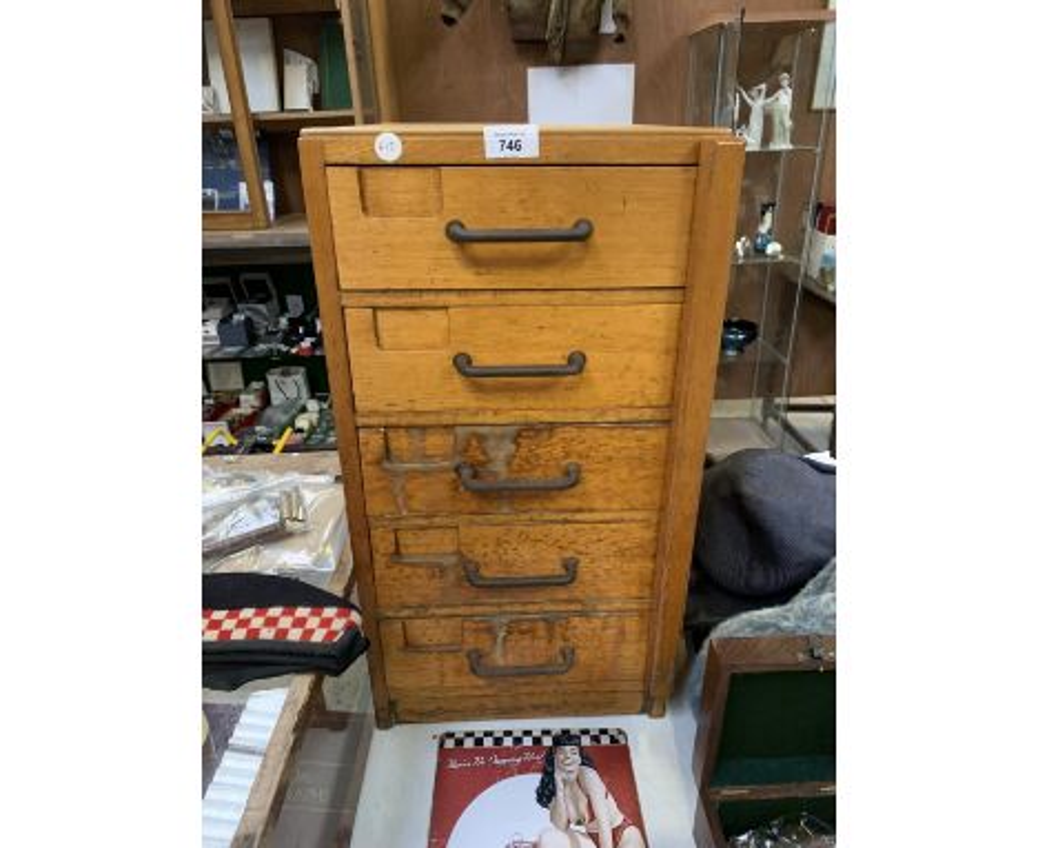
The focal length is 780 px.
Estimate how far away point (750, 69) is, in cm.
169.8
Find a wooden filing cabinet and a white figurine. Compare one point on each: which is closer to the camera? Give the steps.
Wooden filing cabinet: at (522, 405), depth ≈ 81.1 cm
White figurine: at (781, 114), depth ≈ 167.9 cm
Comparison: 81.1 < 167.9
Answer: wooden filing cabinet
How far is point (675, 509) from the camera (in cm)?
85.5
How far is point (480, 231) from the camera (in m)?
0.718
